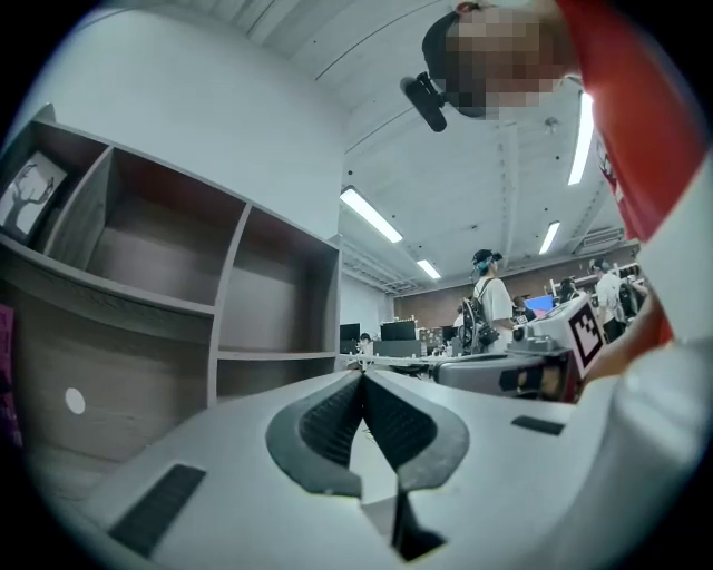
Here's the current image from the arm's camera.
Question: Which one is more in the foreground, point [387, 183] or point [289, 383]?
Answer: point [289, 383]

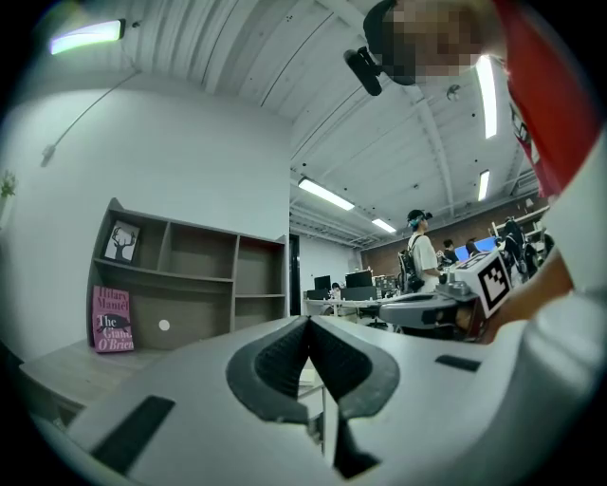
Question: Which one is more in the foreground, point [321, 160] or point [321, 114]?
Answer: point [321, 114]

